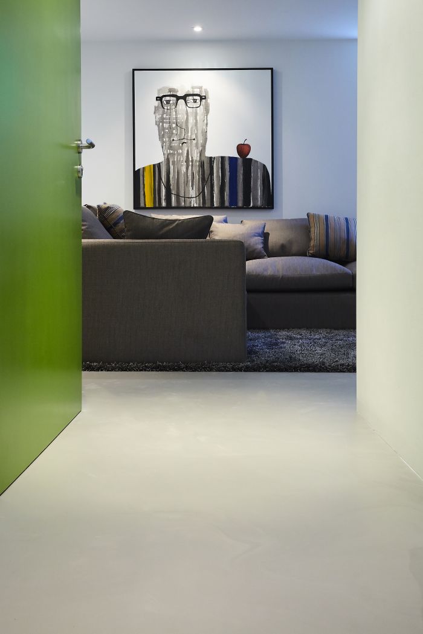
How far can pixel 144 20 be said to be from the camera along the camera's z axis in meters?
5.45

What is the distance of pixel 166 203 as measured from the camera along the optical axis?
600cm

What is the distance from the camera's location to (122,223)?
15.7 feet

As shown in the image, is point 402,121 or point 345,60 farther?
point 345,60

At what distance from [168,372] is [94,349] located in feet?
1.24

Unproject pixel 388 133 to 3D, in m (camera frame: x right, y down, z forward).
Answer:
(0.49, -0.51, 1.72)

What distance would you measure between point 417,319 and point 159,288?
168cm

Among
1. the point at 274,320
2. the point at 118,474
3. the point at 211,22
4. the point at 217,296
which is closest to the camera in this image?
the point at 118,474

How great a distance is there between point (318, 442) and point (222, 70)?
500 cm

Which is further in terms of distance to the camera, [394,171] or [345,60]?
[345,60]

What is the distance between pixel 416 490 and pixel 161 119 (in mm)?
5248

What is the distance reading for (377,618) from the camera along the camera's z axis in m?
0.85

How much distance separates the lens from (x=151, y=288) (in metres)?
2.96

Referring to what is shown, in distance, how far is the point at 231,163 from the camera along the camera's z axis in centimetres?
598

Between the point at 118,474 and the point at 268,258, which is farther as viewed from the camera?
the point at 268,258

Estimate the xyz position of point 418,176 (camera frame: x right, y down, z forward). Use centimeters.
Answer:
(49, -34, 146)

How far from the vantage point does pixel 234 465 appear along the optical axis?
61.1 inches

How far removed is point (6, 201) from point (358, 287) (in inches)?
48.6

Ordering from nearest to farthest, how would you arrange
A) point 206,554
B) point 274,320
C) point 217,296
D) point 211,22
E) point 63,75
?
1. point 206,554
2. point 63,75
3. point 217,296
4. point 274,320
5. point 211,22

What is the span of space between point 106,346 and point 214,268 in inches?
25.3

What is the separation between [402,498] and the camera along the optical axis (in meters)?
1.32

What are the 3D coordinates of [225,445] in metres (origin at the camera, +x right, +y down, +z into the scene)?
(0.04, 0.36, 1.73)

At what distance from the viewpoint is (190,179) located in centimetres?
597
